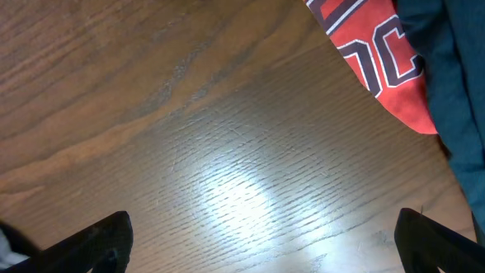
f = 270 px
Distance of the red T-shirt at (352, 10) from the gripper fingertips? Estimated at 6.2 in.
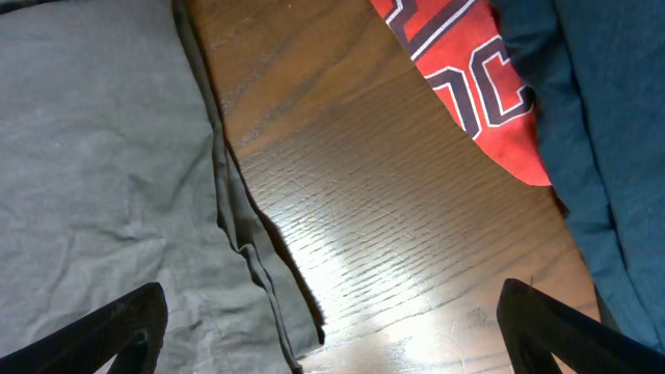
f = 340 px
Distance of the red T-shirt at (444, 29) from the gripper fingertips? Estimated at 6.2 in.
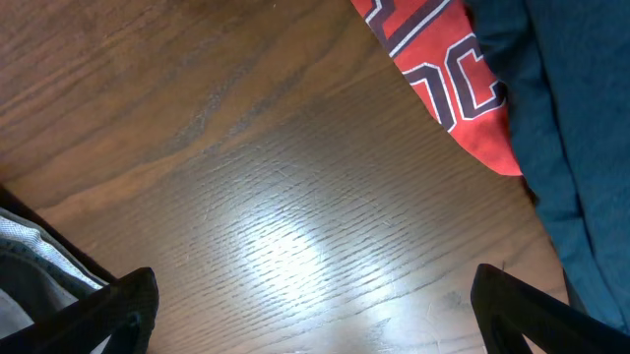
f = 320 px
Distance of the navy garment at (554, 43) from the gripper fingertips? Estimated at 6.6 in.
